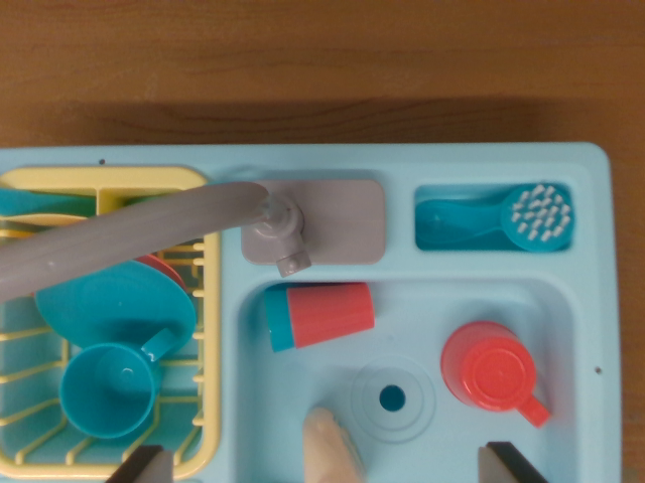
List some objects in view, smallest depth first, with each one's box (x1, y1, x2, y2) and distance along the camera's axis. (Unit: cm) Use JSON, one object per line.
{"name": "gray faucet", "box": [0, 182, 311, 303], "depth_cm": 19.5}
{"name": "blue scrub brush", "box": [415, 183, 574, 252], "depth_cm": 36.2}
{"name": "red plate", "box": [136, 255, 187, 292], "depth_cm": 36.2}
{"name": "red mug", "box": [440, 321, 550, 428], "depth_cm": 38.1}
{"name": "yellow dish rack", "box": [0, 166, 221, 480], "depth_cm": 39.1}
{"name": "blue plate", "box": [35, 261, 197, 352], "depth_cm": 39.6}
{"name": "blue mug", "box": [59, 328, 177, 439], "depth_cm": 42.1}
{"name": "blue toy sink", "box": [0, 143, 621, 483], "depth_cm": 42.7}

